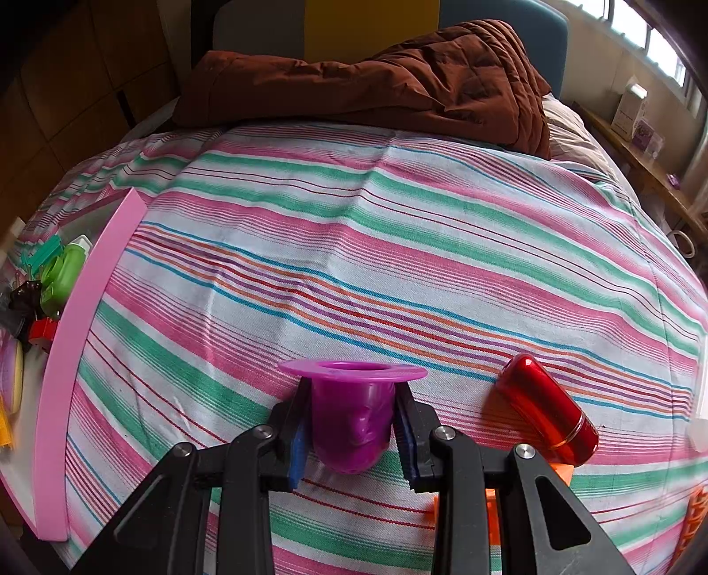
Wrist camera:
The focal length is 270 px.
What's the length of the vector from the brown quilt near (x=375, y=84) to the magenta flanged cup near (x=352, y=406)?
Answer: roughly 11.0 inches
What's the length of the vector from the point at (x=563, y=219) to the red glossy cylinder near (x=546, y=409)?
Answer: roughly 6.9 inches
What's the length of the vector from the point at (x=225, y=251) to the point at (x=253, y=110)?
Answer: roughly 8.0 inches
